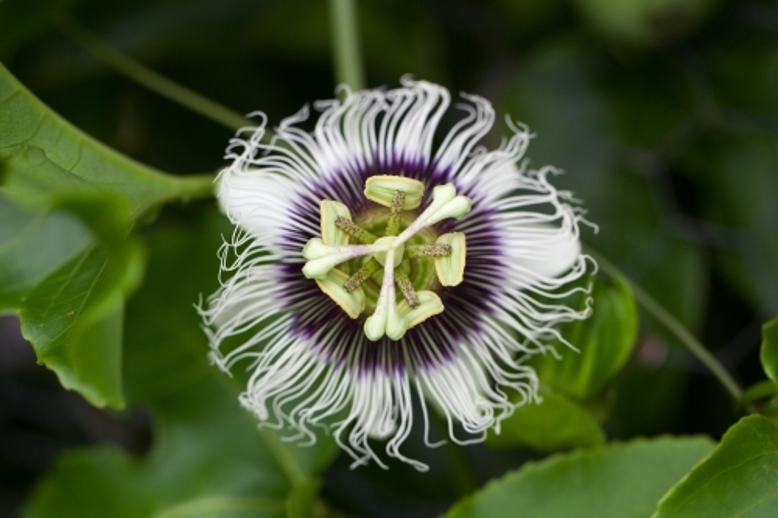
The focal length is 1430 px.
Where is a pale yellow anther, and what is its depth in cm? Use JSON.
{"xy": [392, 185], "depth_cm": 24.2}
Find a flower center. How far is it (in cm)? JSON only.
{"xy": [388, 255], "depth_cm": 24.0}
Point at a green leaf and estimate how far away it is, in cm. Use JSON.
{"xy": [81, 280], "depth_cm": 22.9}
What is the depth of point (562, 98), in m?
0.345
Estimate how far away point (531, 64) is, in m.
0.350
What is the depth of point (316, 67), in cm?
36.1
